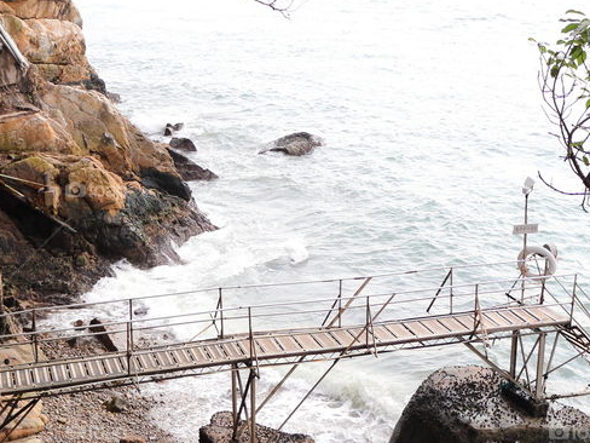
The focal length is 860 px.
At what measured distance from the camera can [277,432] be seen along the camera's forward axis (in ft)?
51.0

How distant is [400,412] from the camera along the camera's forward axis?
18507 millimetres

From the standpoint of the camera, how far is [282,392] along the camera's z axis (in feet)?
62.3

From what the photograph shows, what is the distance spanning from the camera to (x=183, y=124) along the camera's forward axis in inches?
1715

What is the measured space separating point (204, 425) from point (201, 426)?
0.30 m

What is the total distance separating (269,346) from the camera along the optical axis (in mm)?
14769

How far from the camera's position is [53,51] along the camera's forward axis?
30151 millimetres

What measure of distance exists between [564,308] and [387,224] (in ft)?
50.0

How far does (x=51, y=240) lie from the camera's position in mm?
22718

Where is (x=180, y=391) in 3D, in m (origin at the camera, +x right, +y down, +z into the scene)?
(-2.45, 3.65, 18.50)

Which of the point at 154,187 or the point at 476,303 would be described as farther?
the point at 154,187

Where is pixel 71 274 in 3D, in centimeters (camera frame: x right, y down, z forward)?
(-576, 136, 2232)

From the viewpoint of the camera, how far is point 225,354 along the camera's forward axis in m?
14.5

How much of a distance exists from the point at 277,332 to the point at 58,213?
10073 millimetres

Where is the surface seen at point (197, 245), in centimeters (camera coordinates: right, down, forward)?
(-307, 75, 2721)

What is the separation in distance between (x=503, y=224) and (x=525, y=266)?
1611cm

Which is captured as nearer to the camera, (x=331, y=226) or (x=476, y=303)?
(x=476, y=303)

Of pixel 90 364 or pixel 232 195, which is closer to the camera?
pixel 90 364

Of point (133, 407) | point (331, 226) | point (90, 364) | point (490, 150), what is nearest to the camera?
point (90, 364)

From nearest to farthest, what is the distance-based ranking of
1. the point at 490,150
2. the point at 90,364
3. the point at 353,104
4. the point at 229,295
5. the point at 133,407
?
the point at 90,364 → the point at 133,407 → the point at 229,295 → the point at 490,150 → the point at 353,104

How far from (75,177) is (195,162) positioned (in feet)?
43.6

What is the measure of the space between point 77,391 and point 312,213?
63.8 feet

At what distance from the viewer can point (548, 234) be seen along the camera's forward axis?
31035mm
